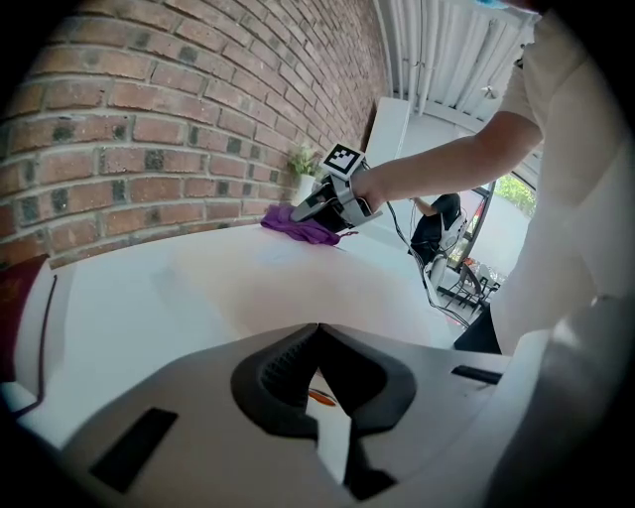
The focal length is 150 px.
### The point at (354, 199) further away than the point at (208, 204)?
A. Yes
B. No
B. No

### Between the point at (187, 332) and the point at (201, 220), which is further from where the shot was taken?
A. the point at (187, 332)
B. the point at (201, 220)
B. the point at (201, 220)

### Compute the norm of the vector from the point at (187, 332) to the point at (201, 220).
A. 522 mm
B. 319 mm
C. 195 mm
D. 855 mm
B. 319 mm

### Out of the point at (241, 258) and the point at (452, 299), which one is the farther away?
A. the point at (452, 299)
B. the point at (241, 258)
A. the point at (452, 299)

